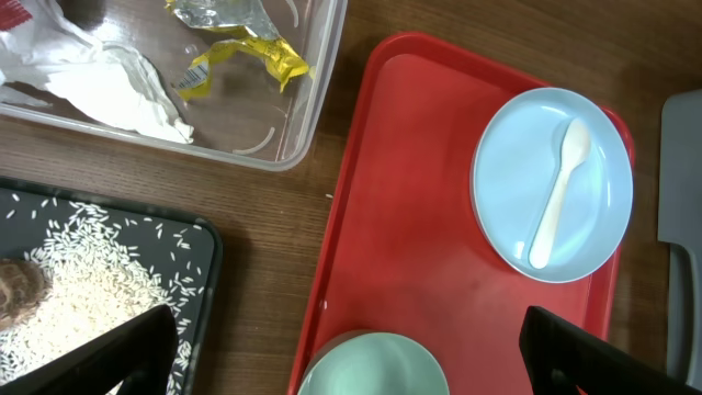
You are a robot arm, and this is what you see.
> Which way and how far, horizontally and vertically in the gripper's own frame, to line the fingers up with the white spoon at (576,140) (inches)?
8.9 inches to the right, then 1.3 inches down
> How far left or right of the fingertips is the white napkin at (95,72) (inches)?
6.7 inches to the left
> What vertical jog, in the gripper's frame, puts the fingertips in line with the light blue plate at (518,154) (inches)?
1.6 inches down
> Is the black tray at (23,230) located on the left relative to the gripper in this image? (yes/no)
yes
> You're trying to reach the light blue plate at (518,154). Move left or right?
right
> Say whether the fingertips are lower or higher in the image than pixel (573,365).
higher
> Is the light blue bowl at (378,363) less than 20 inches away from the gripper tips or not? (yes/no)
yes
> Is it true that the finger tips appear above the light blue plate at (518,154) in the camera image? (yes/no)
no
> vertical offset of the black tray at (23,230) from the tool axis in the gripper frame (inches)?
2.2 inches down
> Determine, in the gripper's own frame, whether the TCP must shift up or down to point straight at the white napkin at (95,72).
up
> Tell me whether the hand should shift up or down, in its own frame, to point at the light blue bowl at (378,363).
down
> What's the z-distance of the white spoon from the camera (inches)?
14.0 inches
